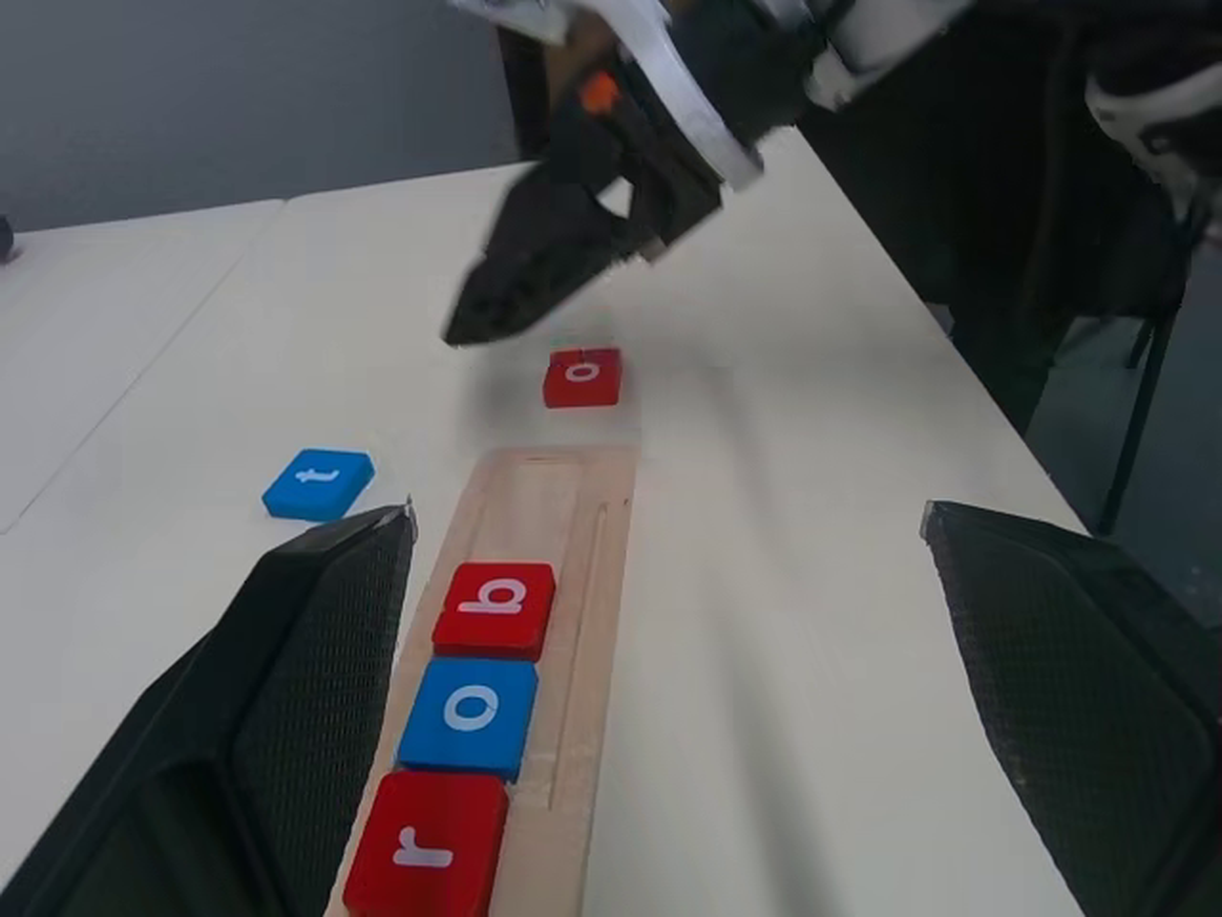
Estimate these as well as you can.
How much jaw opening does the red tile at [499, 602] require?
approximately 3.4 cm
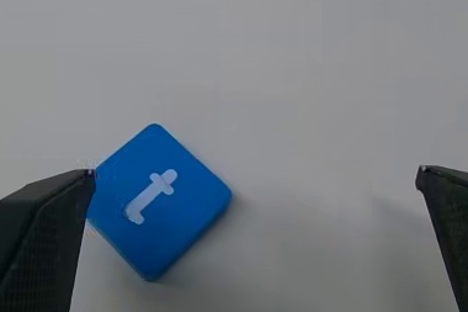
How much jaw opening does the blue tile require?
approximately 3.1 cm
